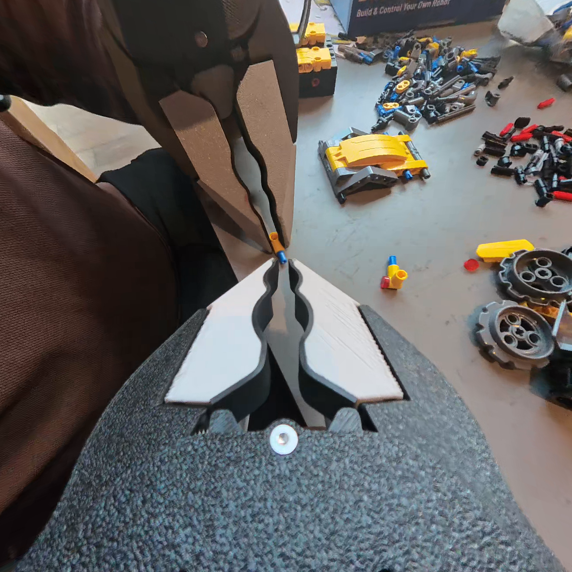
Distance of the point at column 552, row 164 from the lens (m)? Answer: about 0.191 m
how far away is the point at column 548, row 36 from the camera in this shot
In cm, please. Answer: about 22.9 cm
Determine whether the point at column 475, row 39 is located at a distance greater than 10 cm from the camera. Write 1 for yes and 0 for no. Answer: 1
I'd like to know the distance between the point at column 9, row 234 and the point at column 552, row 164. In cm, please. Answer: about 37.5 cm
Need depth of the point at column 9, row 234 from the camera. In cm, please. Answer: about 13.2 cm
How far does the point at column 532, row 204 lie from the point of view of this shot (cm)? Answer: about 18.5 cm
